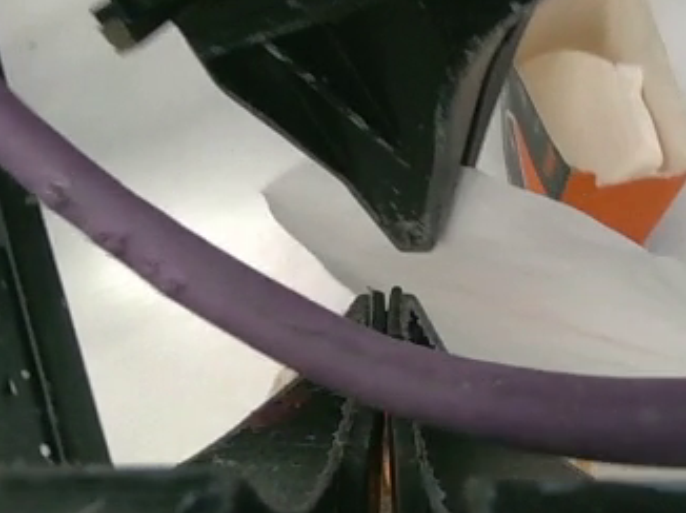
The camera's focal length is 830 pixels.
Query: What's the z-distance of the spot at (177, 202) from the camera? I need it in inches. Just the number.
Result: 19.6
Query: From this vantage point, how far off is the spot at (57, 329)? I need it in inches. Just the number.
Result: 19.1
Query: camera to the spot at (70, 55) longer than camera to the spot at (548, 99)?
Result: Yes
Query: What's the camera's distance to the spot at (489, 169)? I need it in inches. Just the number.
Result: 19.0
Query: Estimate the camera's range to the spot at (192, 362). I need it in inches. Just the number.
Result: 18.3
